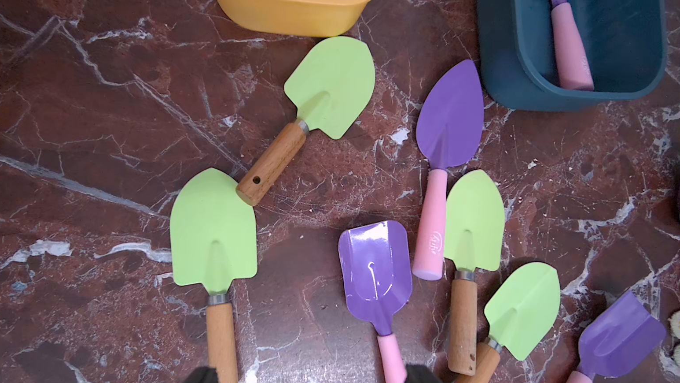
How far must I translate sideways so my jaws align with the purple-bladed shovel at pixel column 371, row 247?
It comes to 0.058 meters right.
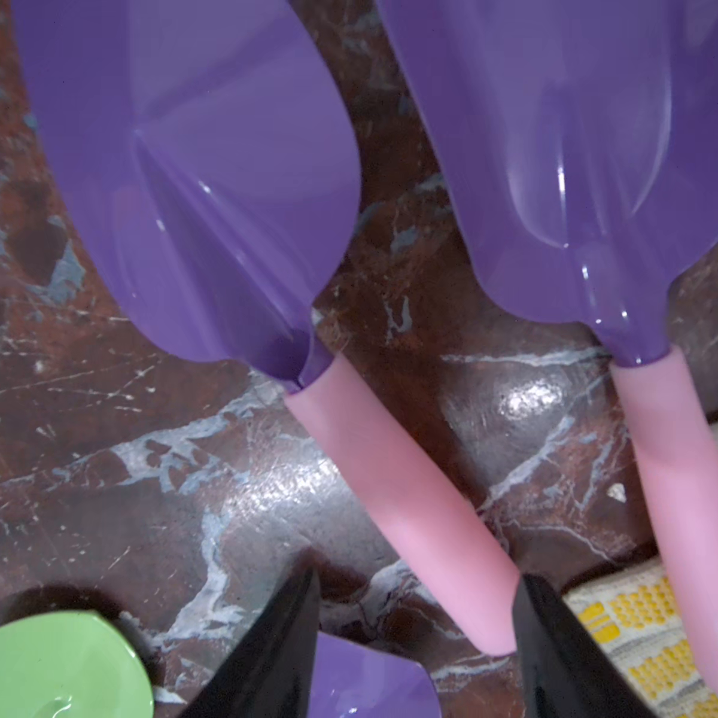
How far must I translate sideways so my jaws align with the purple shovel at pixel column 197, row 138?
It comes to 0.043 meters left.
